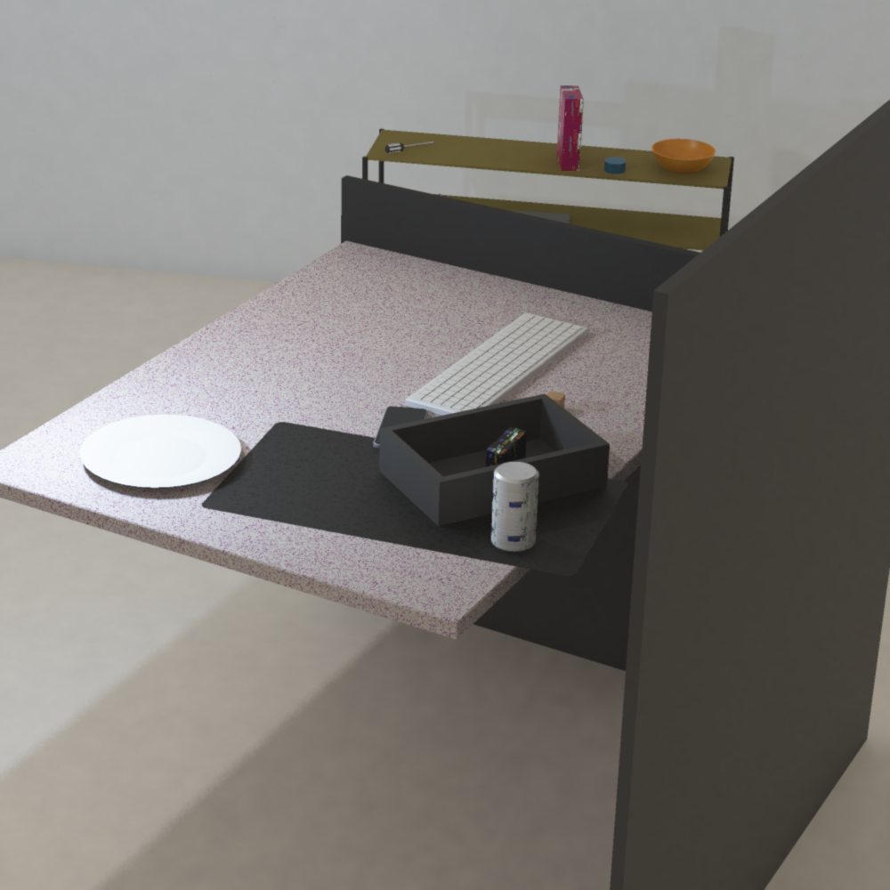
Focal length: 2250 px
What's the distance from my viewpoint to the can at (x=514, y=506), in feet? 10.8 feet
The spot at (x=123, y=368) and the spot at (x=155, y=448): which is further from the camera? The spot at (x=123, y=368)
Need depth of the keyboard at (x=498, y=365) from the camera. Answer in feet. 12.8 feet
